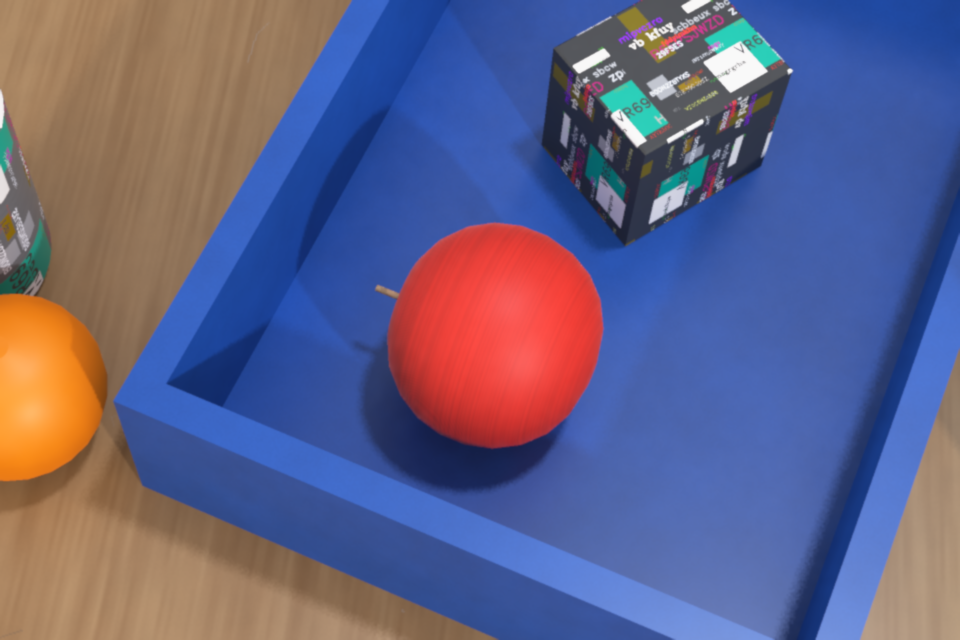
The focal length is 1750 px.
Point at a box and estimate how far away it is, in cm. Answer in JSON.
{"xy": [661, 109], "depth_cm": 66.5}
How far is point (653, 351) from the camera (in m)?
0.695
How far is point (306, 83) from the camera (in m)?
0.662
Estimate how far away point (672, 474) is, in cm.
67.0
